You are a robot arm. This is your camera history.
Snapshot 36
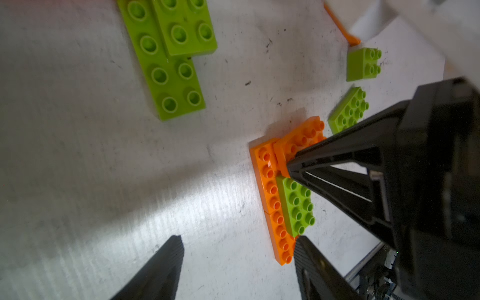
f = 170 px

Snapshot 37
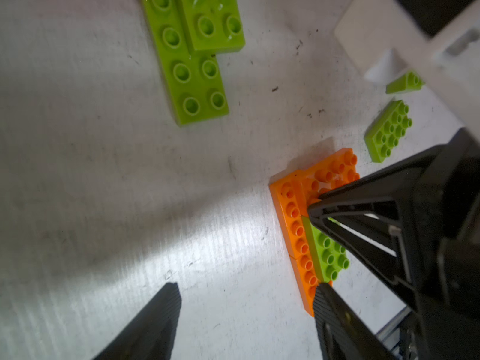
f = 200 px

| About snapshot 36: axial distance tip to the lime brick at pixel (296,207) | 6.1 centimetres. |
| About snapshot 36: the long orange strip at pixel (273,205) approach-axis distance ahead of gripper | 5.6 centimetres. |
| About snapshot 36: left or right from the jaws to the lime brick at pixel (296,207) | Right. |
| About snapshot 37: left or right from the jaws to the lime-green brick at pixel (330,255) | Right. |
